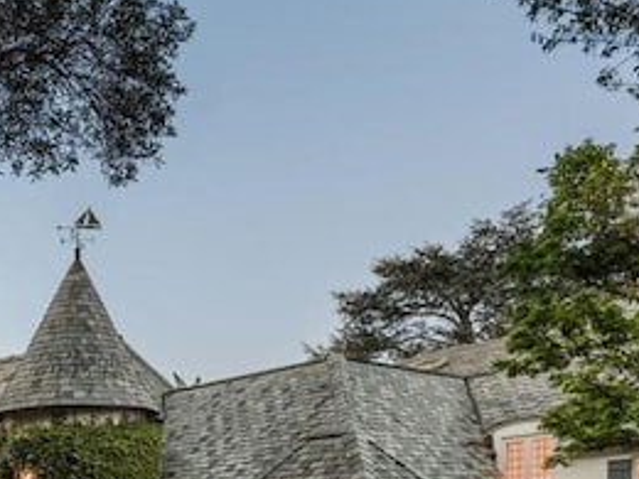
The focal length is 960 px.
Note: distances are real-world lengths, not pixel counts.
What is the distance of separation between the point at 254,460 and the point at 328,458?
3093 mm

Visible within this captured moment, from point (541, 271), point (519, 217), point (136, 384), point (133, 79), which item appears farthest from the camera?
point (519, 217)

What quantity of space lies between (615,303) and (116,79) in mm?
6279

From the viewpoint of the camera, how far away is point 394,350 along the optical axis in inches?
1493

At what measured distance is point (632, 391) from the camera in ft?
36.5

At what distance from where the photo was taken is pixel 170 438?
19670mm

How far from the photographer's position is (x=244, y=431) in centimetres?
1873

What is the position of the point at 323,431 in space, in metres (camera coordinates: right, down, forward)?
(0.06, 3.26, 16.11)

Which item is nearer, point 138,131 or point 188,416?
point 138,131

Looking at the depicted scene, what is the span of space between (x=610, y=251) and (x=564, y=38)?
425 cm

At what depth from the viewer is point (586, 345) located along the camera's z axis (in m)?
10.9

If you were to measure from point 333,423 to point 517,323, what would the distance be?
611 centimetres

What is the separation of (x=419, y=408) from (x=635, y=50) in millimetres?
13644

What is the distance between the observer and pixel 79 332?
18.1 meters

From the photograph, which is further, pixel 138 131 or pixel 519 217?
pixel 519 217

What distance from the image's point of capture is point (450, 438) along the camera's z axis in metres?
19.0

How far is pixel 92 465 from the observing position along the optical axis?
1672 centimetres

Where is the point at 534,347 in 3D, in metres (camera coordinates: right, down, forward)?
(2.40, 1.24, 11.08)

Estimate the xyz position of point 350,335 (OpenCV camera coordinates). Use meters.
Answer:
(1.20, 3.92, 38.94)

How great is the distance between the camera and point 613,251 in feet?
33.7

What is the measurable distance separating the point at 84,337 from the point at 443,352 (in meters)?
11.1

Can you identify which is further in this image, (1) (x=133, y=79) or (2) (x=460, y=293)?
(2) (x=460, y=293)

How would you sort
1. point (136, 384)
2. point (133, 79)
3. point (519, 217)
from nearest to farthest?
point (133, 79) → point (136, 384) → point (519, 217)
